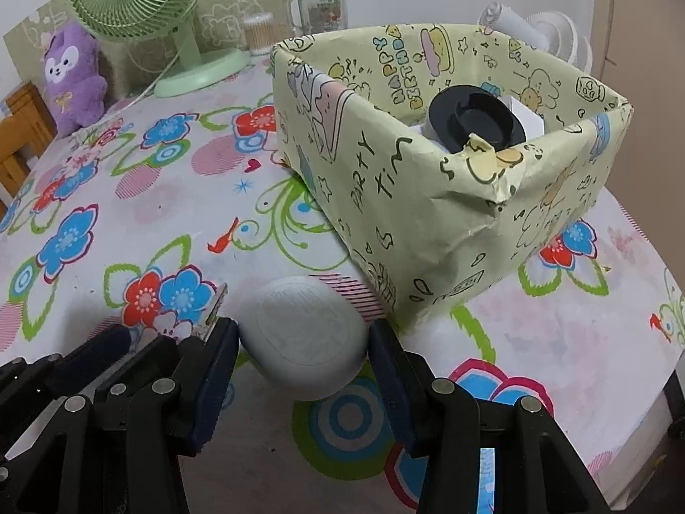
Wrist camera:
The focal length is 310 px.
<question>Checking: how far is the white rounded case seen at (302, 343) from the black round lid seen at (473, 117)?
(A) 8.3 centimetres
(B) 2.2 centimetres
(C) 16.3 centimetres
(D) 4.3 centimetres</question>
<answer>(C) 16.3 centimetres</answer>
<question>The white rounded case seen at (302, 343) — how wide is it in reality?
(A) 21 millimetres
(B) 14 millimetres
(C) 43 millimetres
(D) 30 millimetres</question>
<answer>(C) 43 millimetres</answer>
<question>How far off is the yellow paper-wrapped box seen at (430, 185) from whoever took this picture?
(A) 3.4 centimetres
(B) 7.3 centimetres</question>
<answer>(B) 7.3 centimetres</answer>
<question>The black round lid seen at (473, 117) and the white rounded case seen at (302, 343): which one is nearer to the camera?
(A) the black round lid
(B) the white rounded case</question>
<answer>(B) the white rounded case</answer>
